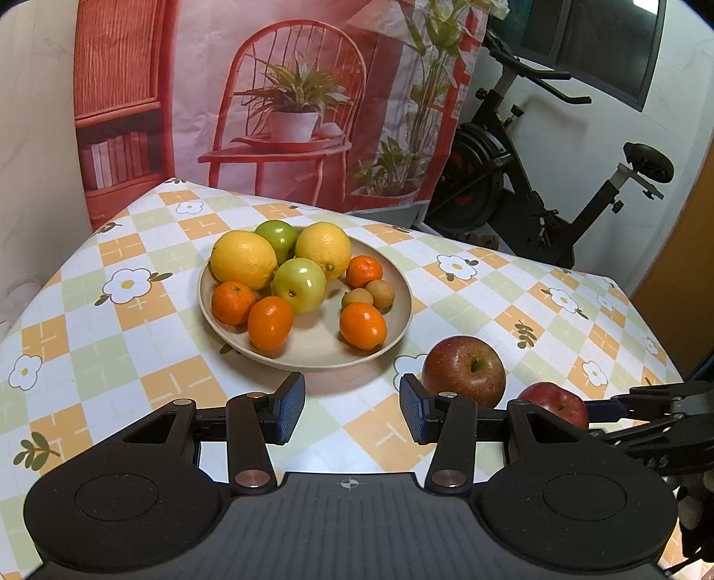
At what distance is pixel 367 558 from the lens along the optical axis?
0.040 metres

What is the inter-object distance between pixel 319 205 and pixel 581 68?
4.648 ft

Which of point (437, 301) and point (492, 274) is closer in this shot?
point (437, 301)

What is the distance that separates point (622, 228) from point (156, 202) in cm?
159.2

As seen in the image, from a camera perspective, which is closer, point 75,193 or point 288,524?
point 288,524

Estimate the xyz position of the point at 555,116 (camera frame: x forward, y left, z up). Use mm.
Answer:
(1113, -914, 823)

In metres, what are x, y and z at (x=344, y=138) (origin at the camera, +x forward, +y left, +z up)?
(0.902, 0.018, 0.479)

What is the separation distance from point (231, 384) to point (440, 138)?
121.4 cm

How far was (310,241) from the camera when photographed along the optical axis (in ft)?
1.005

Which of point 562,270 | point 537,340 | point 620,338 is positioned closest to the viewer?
point 537,340

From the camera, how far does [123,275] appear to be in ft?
0.964

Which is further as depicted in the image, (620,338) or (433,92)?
(433,92)

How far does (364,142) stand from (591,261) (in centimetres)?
111.9

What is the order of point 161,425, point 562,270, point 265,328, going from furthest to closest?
point 562,270, point 265,328, point 161,425

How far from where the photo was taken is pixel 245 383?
9.44 inches

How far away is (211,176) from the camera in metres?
0.724

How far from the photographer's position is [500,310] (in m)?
0.376

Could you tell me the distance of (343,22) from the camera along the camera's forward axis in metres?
0.626

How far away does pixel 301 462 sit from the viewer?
202 mm

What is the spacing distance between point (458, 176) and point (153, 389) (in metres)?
1.393

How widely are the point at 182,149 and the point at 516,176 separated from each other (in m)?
1.167

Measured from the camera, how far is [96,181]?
0.517 meters

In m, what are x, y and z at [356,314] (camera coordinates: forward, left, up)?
(0.270, -0.005, -0.011)
